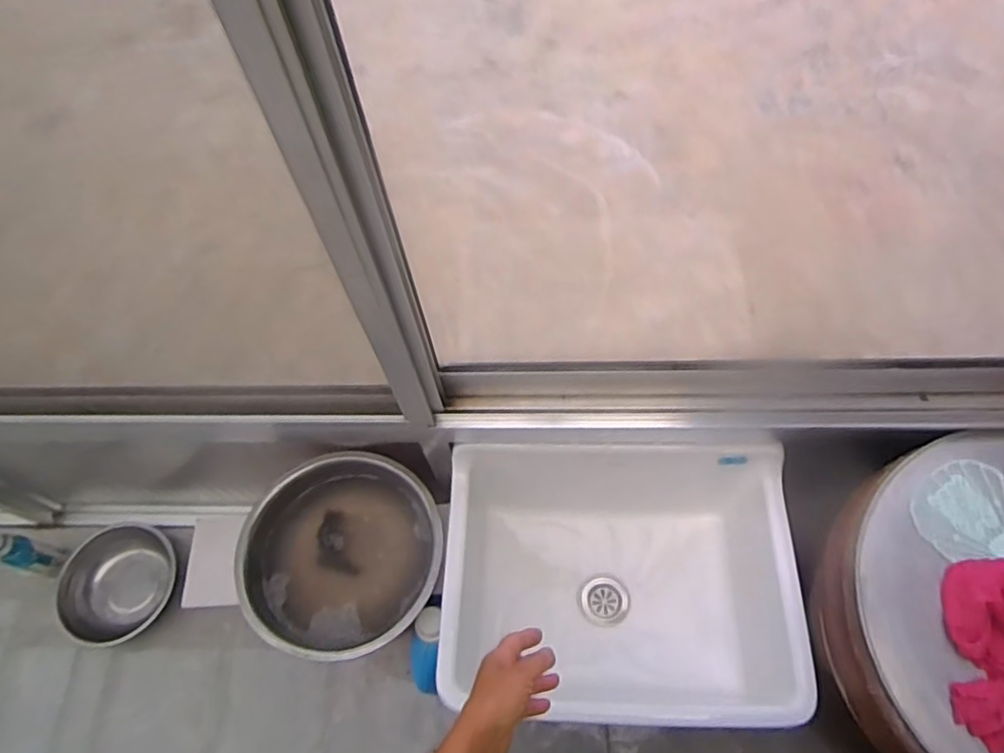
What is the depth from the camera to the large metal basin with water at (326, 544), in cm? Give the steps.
Opposite edges: (339, 453), (339, 661)
Actual span parallel to the image plane ~ 34.6 cm
Apparent span = 661 - 453 = 208 px
Focal length ~ 620 px
Distance from the camera = focal length * actual span / apparent span = 620 * 34.6 / 208 = 103.1 cm
